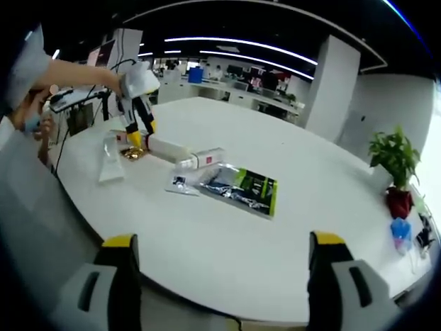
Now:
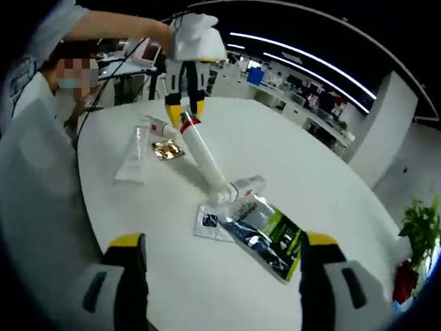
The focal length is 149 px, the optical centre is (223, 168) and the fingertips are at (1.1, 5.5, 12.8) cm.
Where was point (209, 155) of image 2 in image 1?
[169, 142]
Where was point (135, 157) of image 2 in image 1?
[110, 161]
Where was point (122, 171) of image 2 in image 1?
[103, 174]
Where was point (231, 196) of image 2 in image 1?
[194, 162]
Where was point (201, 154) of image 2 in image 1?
[162, 144]
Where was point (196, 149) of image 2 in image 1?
[157, 143]
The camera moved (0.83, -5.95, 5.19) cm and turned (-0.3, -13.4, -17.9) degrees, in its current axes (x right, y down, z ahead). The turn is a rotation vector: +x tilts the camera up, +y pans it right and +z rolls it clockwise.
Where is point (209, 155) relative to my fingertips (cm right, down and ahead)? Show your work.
Same point in image 1: (169, 142)
Lens distortion: too large to triangulate
Estimated depth ≈ 25.8 cm
Right of the camera = (x - centre x) · depth / focal length = (209 - 223) · 25.8 / 149 = -2.4 cm
Down from the camera = (y - centre y) · depth / focal length = (155 - 168) · 25.8 / 149 = -2.3 cm
From the fingertips = (right, down, depth) - fingertips = (-2.4, -2.3, 25.8) - (1.1, 5.5, 12.8) = (-3.5, -7.8, 13.0) cm
Between the fingers? no
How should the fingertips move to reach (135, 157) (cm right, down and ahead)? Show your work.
Same point in image 1: (110, 161)
Lens distortion: too large to triangulate
Estimated depth ≈ 24.2 cm
Right of the camera ≈ -16.4 cm
Down from the camera ≈ -2.0 cm
From the fingertips = (right, down, depth) - fingertips = (-16.4, -2.0, 24.2) - (1.1, 5.5, 12.8) = (-17.5, -7.5, 11.4) cm
Between the fingers? no
